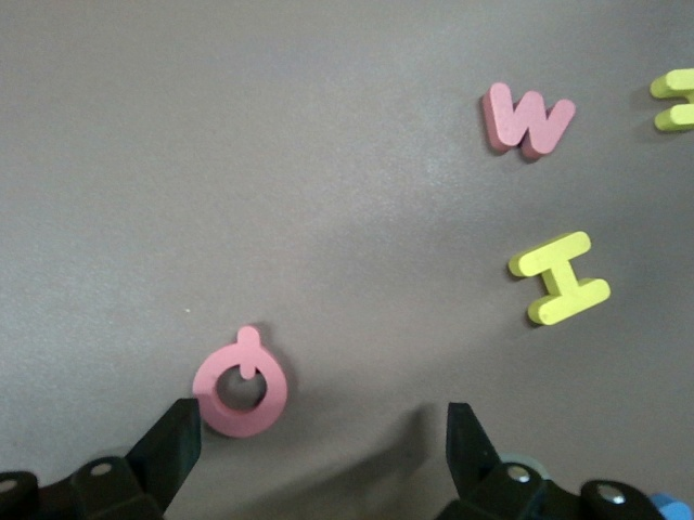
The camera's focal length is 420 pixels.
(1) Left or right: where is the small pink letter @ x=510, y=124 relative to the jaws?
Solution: Right
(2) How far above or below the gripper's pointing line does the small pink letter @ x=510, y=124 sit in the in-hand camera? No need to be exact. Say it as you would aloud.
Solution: Up one hundred seventeen millimetres
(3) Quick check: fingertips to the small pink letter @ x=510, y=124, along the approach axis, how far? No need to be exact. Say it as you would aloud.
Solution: Eleven millimetres
